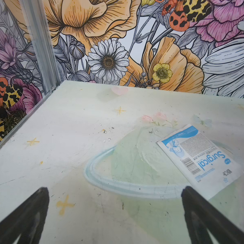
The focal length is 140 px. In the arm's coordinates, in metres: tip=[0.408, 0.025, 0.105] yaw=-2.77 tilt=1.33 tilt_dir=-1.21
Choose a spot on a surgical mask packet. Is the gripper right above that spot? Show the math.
Surgical mask packet: at (200, 156)
Where the gripper would land: (114, 235)
Offset right in the picture ≈ 0.152 m
Offset up in the picture ≈ 0.103 m
Picture right, in the arm's axes = (cos(yaw), sin(yaw)) = (cos(-2.77), sin(-2.77)) = (-0.932, -0.363)
Picture up, in the arm's axes = (-sin(yaw), cos(yaw)) = (0.363, -0.932)
Move = offset right × picture right + offset up × picture up = 0.152 × (-0.932, -0.363) + 0.103 × (0.363, -0.932) = (-0.104, -0.151) m
Goal = tip + move = (0.408, 0.025) + (-0.104, -0.151) = (0.304, -0.126) m
Distance to move = √((-0.104)² + (-0.151)²) = 0.183 m
Lined up (within 0.02 m)? 0.183 ≥ 0.02, so no
